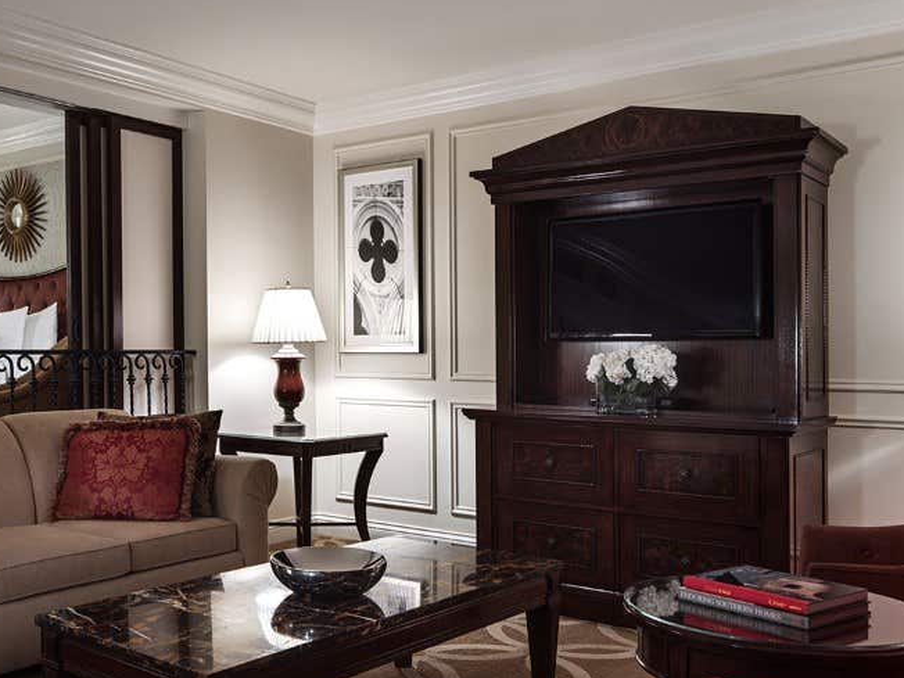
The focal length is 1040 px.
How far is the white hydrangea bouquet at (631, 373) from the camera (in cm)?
403.1
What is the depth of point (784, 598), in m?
1.97
